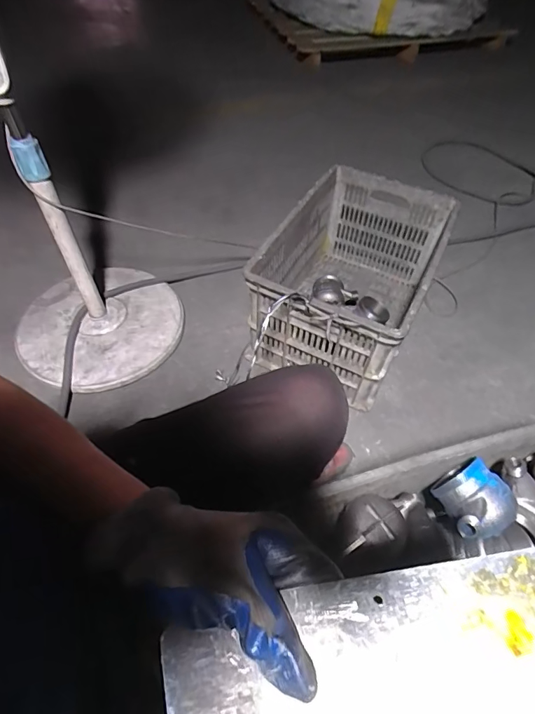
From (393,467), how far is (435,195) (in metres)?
0.67

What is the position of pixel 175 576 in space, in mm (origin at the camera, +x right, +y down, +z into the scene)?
(-46, 109, 208)

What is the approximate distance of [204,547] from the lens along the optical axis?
21.3cm

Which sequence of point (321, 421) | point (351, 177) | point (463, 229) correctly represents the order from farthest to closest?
point (463, 229), point (351, 177), point (321, 421)

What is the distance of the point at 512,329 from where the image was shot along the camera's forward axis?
1042 mm

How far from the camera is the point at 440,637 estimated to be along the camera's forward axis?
0.21 metres

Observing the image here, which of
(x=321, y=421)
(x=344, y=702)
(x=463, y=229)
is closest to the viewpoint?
(x=344, y=702)

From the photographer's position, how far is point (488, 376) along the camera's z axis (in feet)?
3.16

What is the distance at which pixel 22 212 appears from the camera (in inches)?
45.51

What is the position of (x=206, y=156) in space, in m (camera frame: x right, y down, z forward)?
(-0.195, -0.639, 1.328)

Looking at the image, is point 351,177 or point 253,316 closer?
point 253,316

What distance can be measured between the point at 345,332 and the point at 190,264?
57.4cm

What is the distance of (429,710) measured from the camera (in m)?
0.20

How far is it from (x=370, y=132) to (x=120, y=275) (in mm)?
954

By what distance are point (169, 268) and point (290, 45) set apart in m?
1.16

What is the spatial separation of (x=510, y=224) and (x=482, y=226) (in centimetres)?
11.0

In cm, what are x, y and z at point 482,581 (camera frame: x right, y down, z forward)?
(10.8, 11.3, 21.0)

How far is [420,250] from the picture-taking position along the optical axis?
1034 mm

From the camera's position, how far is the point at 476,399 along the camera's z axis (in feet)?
3.03

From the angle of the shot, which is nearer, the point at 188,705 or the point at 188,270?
the point at 188,705

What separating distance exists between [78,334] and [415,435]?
774mm

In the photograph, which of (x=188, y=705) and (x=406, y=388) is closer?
(x=188, y=705)

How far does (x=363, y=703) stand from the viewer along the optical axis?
0.21 metres
